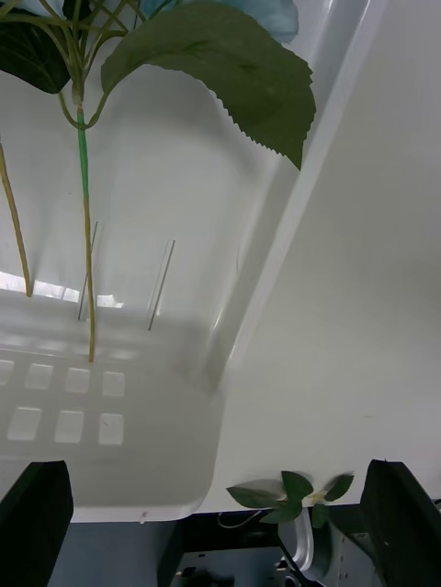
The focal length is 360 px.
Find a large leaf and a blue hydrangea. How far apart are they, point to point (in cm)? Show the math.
Large leaf: at (27, 51), depth ≈ 14.9 cm
Blue hydrangea: at (282, 21), depth ≈ 15.3 cm
Gap across the image ≈ 10.9 cm
Depth gap = 15.3 - 14.9 = 0.4 cm
Straight-line distance = sqrt(gap across the image^2 + depth gap^2) = sqrt(10.9^2 + 0.4^2) = 10.9 cm
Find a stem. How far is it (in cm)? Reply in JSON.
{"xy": [82, 133], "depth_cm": 17.8}
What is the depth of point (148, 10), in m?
0.18
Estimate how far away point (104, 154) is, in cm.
21.4
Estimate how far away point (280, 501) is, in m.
0.42
